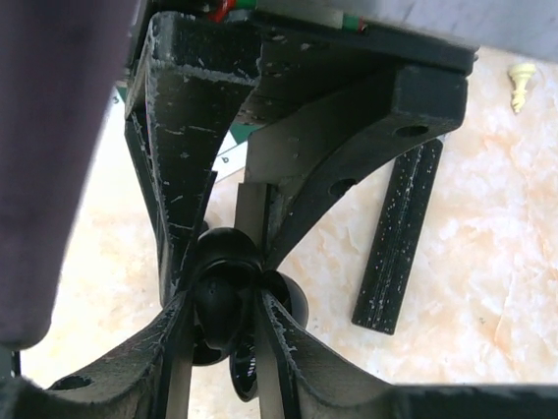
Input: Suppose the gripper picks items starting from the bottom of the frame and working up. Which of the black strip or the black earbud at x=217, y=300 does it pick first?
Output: the black earbud
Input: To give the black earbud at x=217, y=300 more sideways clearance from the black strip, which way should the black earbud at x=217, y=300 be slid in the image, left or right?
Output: left
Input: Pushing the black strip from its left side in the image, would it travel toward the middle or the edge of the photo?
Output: the edge
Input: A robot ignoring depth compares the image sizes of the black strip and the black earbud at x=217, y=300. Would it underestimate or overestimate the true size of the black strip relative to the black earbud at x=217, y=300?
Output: underestimate
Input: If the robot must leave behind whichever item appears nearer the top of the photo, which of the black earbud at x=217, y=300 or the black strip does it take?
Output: the black earbud
